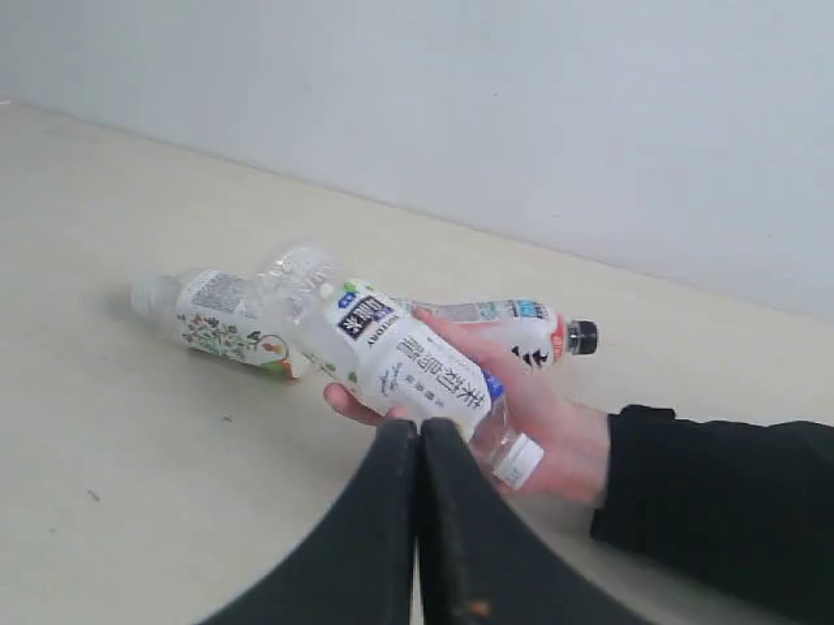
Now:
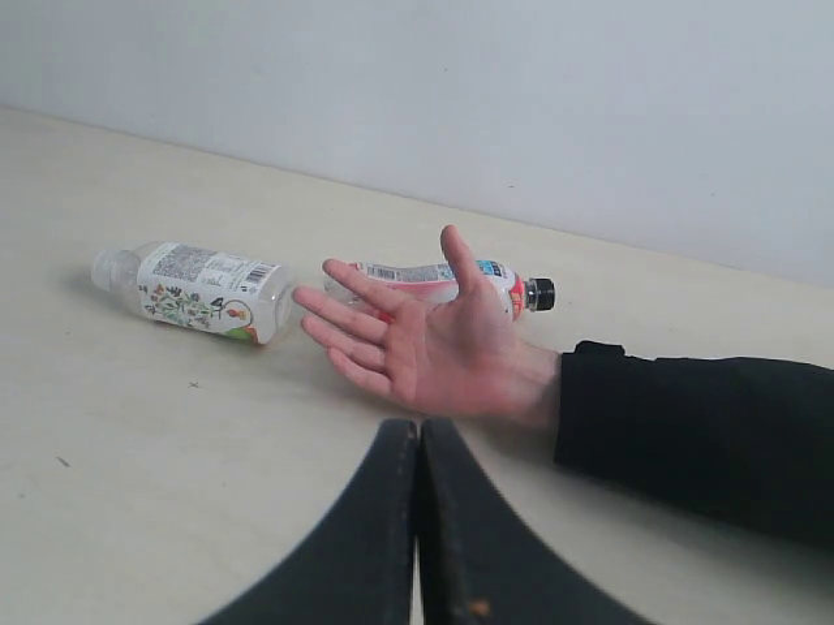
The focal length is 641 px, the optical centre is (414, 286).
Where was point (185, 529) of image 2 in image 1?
[212, 577]
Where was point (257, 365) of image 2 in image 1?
[289, 401]
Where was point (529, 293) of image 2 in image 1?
[571, 336]
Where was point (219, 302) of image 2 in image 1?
[256, 336]
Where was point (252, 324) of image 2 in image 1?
[287, 359]
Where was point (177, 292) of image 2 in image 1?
[215, 323]
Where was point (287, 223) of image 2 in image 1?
[325, 247]
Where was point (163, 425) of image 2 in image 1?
[194, 461]
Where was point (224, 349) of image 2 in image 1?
[258, 382]
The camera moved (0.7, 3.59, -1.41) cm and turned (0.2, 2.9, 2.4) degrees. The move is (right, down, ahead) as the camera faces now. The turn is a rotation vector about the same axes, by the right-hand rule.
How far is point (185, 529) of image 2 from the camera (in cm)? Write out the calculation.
In image 1: (212, 577)
Lens distortion: small
With the camera's turn undone = (212, 577) rotated by (-0.2, -2.9, -2.4) degrees = (188, 594)
Disparity in y = 594 − 529 = 65 px
Pixels from centre = 594 − 286 = 308 px
Depth = (focal length × move down − pixels from centre × move ahead) ÷ disparity = (641 × 3.59 − 308 × (-1.41)) ÷ 65 = (2301.19 − (-434.28)) ÷ 65 = 2735.47 ÷ 65 = 42.1 cm
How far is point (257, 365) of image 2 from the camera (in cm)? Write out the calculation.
In image 1: (289, 401)
Lens distortion: small
With the camera's turn undone = (289, 401) rotated by (-0.2, -2.9, -2.4) degrees = (260, 410)
Disparity in y = 410 − 365 = 45 px
Pixels from centre = 410 − 286 = 124 px
Depth = (focal length × move down − pixels from centre × move ahead) ÷ disparity = (641 × 3.59 − 124 × (-1.41)) ÷ 45 = (2301.19 − (-174.84)) ÷ 45 = 2476.03 ÷ 45 = 55.0 cm
